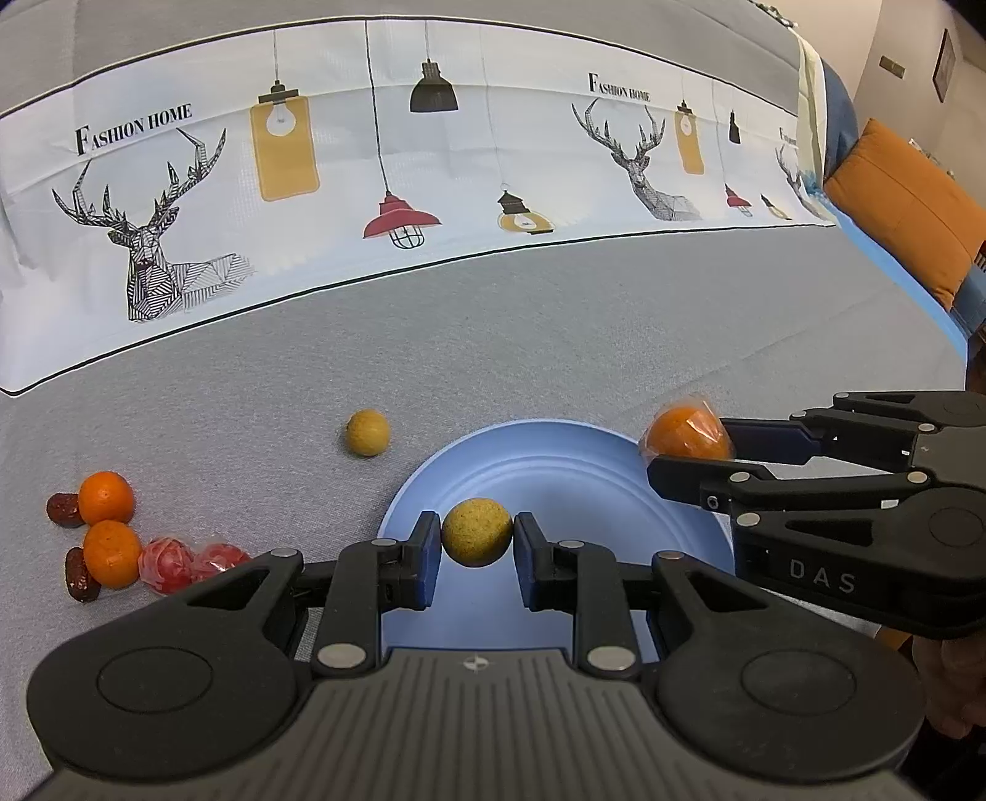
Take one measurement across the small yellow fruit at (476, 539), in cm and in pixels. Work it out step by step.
Physical size ≈ 2.3 cm
Opposite edges: (475, 568), (478, 497)
Apparent size = √((478 - 475)² + (568 - 497)²) = 71 px
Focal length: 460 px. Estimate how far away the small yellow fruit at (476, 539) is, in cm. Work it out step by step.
Depth = focal length · physical size / apparent size = 460 · 2.3 / 71 = 14.9 cm
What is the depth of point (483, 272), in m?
0.410
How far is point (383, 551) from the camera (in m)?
0.105
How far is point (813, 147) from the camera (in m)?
0.830
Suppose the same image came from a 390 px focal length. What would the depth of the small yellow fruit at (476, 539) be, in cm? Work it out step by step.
Depth = focal length · physical size / apparent size = 390 · 2.3 / 71 = 12.6 cm
